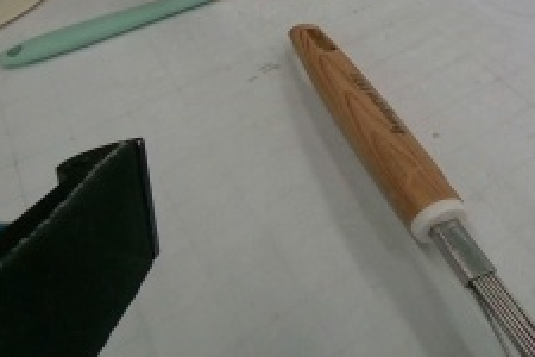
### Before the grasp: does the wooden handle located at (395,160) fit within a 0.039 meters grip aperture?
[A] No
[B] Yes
B

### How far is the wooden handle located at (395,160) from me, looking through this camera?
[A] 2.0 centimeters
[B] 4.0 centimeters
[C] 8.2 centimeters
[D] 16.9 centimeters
D

